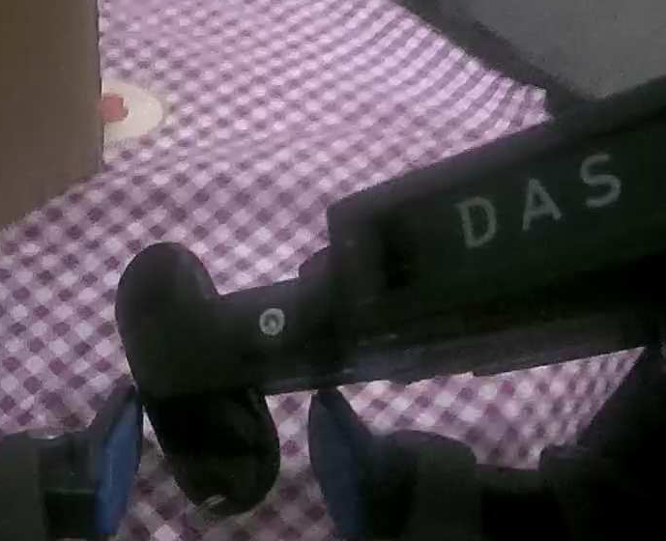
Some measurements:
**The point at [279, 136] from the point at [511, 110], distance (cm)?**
10.7 cm

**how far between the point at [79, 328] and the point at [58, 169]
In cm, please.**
5.8 cm

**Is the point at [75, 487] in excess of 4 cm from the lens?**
yes

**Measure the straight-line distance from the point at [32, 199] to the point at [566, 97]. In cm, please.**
57.1 cm

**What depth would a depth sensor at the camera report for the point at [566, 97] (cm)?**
67.1 cm

